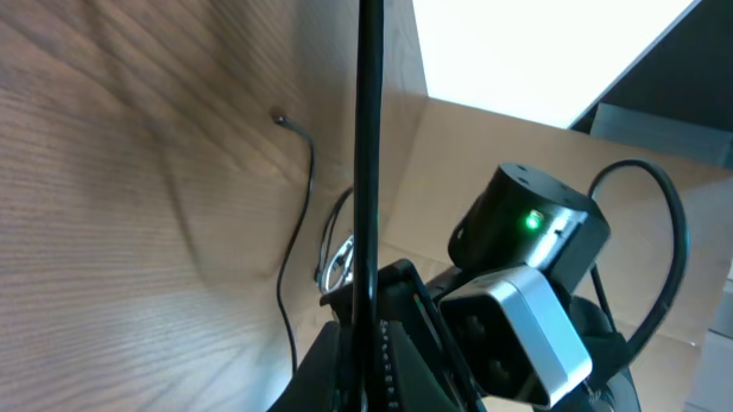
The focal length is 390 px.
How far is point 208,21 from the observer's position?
0.231 m

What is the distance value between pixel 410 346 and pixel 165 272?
238 mm

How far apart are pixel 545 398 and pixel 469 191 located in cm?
91.7

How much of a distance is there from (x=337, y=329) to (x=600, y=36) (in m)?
0.688

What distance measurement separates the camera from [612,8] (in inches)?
20.70

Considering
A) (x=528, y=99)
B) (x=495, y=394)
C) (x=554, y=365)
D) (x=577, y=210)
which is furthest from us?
(x=528, y=99)

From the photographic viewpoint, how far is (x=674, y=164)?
3.026 feet

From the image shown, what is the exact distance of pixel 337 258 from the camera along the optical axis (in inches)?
26.07

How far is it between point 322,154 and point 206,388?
0.278 metres

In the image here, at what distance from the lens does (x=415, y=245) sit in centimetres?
102.5

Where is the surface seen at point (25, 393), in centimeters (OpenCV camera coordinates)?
(-17.2, 9.5, 19.1)

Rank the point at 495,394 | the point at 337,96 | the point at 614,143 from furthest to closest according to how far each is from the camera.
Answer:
the point at 614,143 > the point at 337,96 > the point at 495,394

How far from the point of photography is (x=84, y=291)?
20.6 centimetres

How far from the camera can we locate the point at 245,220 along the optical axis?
34.4cm

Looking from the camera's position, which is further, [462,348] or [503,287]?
[462,348]

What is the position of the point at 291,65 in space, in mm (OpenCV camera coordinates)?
(-66, -124, 339)

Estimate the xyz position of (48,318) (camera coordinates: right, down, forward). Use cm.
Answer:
(-16.0, 5.7, 19.0)

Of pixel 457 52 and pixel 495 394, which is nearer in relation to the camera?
pixel 495 394

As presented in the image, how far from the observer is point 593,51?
24.97 inches

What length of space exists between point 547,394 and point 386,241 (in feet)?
3.009

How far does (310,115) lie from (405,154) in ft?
2.065

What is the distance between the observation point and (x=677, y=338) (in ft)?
2.873

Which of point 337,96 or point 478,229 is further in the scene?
point 337,96
